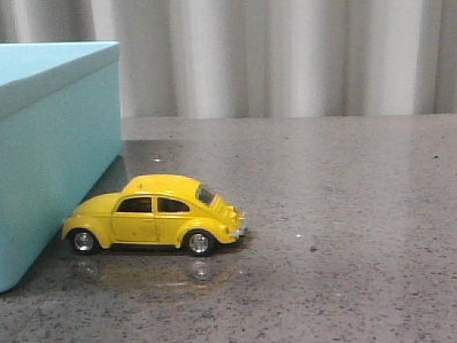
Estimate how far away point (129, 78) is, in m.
0.722
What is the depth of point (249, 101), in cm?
77.1
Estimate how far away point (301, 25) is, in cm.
68.4
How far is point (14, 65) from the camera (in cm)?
53.0
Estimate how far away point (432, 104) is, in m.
0.795
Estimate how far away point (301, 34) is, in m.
0.687
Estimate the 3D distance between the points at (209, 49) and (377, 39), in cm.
21.5
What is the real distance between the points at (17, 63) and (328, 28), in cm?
36.7
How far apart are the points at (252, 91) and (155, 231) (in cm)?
49.1
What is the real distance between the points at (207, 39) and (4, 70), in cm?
25.1
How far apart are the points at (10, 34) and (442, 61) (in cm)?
59.8
